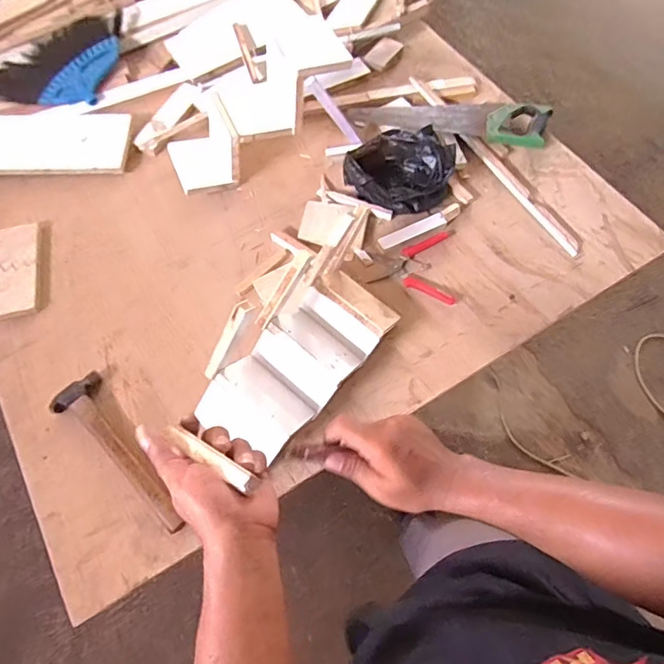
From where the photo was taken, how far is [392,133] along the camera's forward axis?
0.933 m

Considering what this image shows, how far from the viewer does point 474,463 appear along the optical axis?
46.5 cm

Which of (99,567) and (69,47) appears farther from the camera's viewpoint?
(69,47)

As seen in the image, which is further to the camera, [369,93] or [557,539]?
[369,93]

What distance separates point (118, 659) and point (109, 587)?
75.3 cm

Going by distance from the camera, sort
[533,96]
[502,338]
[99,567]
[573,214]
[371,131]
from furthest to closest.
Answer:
[533,96], [371,131], [573,214], [502,338], [99,567]

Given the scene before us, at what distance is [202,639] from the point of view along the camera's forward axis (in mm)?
367

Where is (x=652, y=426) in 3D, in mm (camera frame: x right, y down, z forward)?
(947, 280, 1431)

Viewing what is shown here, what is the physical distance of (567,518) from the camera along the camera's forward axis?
40.7 centimetres

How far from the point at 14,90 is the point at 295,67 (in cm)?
68.4

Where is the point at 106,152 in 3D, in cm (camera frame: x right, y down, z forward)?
(-46.9, -37.4, 100.7)

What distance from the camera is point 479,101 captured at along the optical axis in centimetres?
105.2

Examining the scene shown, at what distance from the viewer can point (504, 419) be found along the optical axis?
1.475 metres

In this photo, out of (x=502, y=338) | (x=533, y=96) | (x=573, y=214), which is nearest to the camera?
(x=502, y=338)

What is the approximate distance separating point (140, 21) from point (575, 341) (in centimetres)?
150.2

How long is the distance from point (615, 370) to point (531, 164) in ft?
2.779

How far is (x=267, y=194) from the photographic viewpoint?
99.2cm

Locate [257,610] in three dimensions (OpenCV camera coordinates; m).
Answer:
(-0.059, 0.218, 0.378)

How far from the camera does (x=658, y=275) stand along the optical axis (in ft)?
5.201

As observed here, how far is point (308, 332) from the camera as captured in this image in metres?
0.788

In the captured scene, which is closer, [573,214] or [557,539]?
[557,539]

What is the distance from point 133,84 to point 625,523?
47.94 inches

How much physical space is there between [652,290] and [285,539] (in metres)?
1.396
